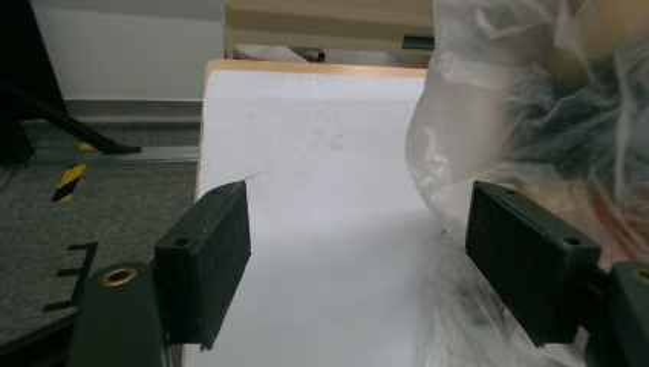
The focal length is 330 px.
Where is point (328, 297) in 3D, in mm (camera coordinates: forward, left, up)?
(192, -2, -66)

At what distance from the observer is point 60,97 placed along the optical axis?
106.8 cm

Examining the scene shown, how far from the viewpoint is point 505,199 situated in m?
0.088

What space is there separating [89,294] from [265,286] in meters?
0.140

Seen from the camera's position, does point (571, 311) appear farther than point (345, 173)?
No

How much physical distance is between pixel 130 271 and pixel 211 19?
1386mm

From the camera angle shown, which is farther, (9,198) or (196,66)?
(196,66)

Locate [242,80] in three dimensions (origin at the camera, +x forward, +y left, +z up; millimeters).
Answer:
(405, 101, 127)

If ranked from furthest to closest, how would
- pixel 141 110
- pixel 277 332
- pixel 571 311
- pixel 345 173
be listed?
pixel 141 110
pixel 345 173
pixel 277 332
pixel 571 311

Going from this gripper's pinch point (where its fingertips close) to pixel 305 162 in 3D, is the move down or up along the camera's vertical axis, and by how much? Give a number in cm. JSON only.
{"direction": "up", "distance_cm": 2.6}

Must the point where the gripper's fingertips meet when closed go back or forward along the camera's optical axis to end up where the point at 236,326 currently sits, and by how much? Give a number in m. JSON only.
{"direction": "forward", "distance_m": 0.057}

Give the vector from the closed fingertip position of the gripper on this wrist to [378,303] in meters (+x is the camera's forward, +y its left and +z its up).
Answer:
(0.079, -0.022, -0.062)

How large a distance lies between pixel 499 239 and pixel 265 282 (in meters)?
0.140

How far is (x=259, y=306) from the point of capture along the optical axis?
0.595ft

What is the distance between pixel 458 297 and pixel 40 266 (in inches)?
39.85

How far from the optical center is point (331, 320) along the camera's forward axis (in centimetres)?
18.1

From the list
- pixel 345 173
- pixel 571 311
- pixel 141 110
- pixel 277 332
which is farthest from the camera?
pixel 141 110

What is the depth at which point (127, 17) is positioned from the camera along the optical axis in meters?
1.149

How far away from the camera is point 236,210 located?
9.1cm

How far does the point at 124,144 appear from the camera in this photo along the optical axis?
47.87 inches

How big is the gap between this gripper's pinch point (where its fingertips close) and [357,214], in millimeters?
137

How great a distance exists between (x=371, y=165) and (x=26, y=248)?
39.28 inches

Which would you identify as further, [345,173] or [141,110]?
[141,110]

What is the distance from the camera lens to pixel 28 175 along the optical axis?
1.041 meters

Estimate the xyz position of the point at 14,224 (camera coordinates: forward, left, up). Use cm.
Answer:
(90.0, 84.9, -10.9)

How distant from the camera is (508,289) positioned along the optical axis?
0.275ft

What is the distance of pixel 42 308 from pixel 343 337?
0.887m
